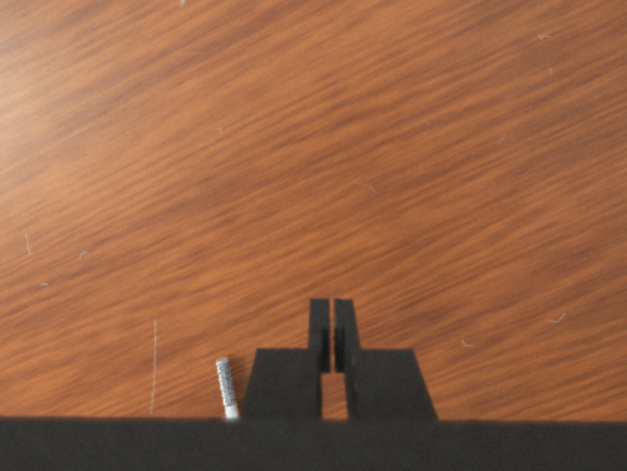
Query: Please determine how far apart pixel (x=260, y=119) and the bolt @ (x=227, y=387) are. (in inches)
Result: 5.0 inches
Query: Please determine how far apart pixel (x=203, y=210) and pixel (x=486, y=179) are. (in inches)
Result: 5.0 inches
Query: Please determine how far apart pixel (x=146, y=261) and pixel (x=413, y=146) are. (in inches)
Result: 5.3 inches
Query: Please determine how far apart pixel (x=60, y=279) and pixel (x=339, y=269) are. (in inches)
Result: 5.4 inches
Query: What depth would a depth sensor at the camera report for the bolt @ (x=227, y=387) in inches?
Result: 9.8 inches
